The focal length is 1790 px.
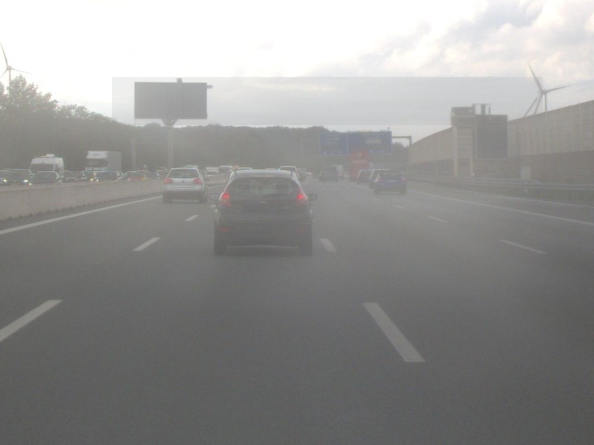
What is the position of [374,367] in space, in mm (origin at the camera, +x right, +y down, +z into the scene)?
(574, 1076, 13420)

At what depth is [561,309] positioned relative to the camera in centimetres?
1898

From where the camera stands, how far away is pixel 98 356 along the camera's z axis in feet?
46.2

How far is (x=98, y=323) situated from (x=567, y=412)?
6840 millimetres

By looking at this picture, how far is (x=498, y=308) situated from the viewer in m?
19.1

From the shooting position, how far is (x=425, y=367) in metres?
13.6

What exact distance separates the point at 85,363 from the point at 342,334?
10.3 feet

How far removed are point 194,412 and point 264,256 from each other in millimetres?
17979

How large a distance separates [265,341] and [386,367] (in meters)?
2.23

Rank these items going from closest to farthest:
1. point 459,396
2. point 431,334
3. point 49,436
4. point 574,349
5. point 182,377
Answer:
1. point 49,436
2. point 459,396
3. point 182,377
4. point 574,349
5. point 431,334

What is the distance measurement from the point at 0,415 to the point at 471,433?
2.83m

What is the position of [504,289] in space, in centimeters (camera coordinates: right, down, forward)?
(253, 81, 2193)

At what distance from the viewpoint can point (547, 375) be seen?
13.1 meters

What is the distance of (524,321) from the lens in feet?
57.6

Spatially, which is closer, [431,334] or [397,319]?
[431,334]

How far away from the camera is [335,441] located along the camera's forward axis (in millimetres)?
9890

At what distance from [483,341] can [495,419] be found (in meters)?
4.88

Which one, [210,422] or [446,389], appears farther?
[446,389]

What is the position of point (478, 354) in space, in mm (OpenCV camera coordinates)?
(1459, 1054, 14464)

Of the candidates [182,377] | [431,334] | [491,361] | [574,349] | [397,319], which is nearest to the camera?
[182,377]

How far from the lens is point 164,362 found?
45.0 ft

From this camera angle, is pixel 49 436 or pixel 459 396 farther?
pixel 459 396

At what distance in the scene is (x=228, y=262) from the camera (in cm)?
2771
